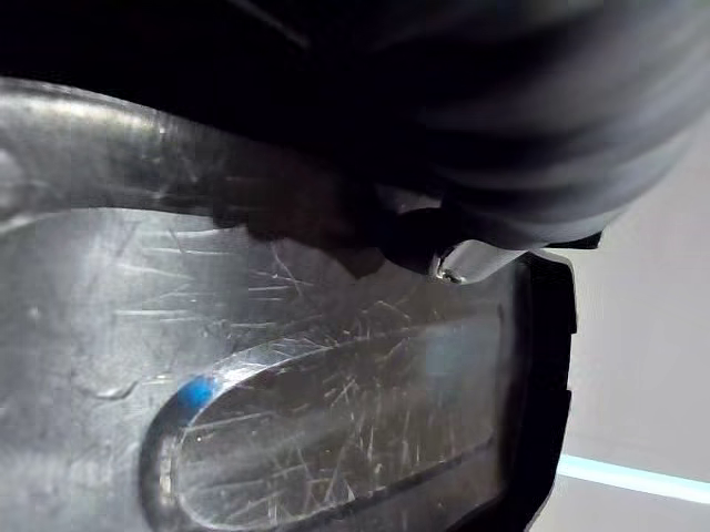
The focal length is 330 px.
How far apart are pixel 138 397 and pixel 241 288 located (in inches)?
1.18

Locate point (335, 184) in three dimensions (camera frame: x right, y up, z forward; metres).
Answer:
(-0.007, 0.025, 0.093)

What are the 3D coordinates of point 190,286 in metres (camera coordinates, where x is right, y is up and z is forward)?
(-0.037, -0.002, 0.074)

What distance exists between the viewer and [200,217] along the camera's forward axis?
0.074 m

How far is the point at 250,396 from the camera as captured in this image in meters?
0.084

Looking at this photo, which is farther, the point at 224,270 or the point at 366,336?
the point at 366,336

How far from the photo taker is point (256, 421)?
0.281ft

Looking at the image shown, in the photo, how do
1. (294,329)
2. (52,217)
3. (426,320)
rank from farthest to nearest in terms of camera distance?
(426,320) > (294,329) > (52,217)

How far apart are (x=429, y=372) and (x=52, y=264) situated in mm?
115

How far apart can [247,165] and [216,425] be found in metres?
0.061

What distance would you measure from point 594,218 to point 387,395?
0.082 metres

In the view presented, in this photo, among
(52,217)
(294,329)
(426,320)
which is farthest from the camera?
(426,320)

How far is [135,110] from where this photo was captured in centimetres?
6.4

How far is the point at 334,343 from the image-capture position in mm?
100

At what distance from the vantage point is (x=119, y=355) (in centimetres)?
6.6

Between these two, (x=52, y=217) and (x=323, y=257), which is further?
(x=323, y=257)

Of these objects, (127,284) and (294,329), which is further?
(294,329)

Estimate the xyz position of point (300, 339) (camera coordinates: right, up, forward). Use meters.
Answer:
(-0.017, -0.018, 0.093)

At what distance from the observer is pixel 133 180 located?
0.213 feet

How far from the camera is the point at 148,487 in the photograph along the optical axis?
0.070m

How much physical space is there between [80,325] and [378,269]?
0.244 feet

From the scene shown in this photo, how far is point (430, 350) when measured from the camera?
13.0 cm

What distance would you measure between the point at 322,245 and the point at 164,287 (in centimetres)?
4.0
